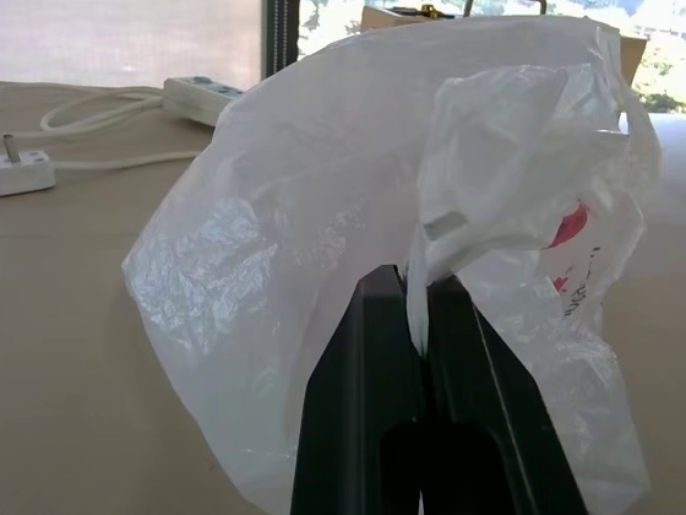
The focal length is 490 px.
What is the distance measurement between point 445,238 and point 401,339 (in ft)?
0.066

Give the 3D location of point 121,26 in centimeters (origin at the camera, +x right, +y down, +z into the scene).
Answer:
(-33.9, -35.6, 73.8)

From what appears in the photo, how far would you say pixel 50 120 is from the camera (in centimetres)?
48.4

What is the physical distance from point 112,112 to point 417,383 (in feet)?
1.777

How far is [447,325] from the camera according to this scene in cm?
7.0

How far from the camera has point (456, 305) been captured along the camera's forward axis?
0.073 meters

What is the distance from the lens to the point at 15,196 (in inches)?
13.75

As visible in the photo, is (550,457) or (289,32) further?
(289,32)

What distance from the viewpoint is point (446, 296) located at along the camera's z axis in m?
0.074

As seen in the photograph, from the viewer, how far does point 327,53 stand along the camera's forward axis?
6.73 inches

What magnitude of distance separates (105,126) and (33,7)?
15.12 inches

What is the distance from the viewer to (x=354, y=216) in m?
0.135

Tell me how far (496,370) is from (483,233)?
0.087 feet

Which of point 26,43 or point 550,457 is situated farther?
point 26,43

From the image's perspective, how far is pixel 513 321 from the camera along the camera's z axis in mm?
129

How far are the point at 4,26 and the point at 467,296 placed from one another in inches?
34.39

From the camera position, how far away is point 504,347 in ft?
0.221

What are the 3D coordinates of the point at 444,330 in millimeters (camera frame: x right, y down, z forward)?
(14, 10, 69)

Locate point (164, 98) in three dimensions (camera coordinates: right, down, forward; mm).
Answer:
(-184, -164, 498)

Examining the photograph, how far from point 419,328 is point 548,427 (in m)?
0.021
